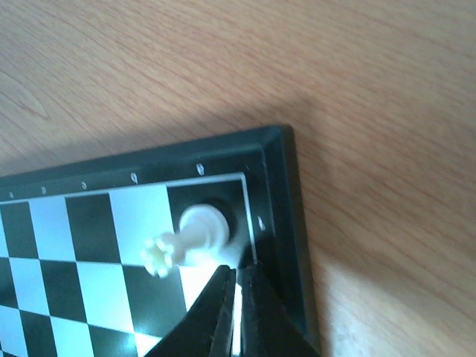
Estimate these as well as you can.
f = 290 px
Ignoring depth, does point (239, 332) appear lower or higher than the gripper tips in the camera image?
Lower
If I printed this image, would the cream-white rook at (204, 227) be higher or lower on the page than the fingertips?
Higher
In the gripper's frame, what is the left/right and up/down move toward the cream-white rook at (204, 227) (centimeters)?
1cm to the left and 2cm up
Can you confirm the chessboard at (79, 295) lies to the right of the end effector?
No
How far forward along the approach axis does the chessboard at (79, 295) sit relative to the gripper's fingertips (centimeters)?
3cm
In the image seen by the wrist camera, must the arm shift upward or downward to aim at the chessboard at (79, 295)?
Down
